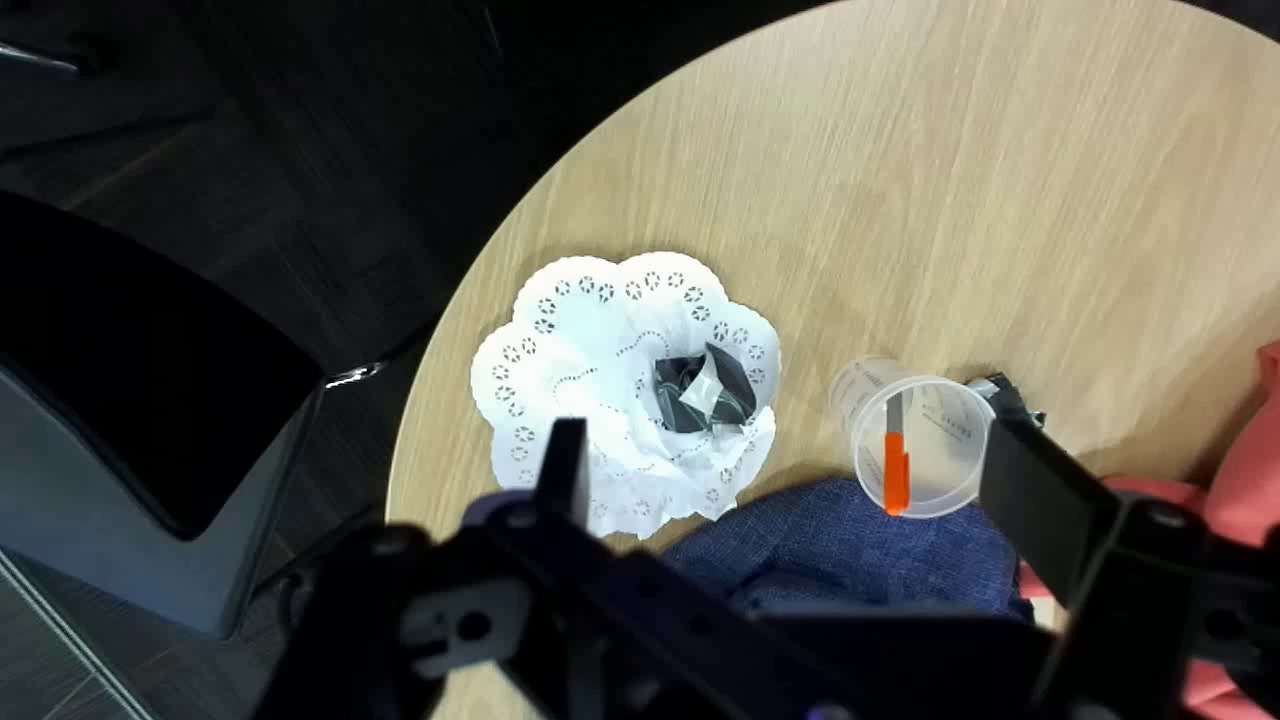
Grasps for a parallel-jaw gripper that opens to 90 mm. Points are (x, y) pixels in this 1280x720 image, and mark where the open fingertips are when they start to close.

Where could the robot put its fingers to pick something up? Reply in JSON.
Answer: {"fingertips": [[826, 452], [942, 416]]}

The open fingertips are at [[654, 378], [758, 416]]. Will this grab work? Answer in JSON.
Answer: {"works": true}

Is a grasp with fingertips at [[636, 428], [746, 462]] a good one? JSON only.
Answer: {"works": false, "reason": "misses"}

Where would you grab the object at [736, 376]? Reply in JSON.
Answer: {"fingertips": [[650, 382], [767, 392]]}

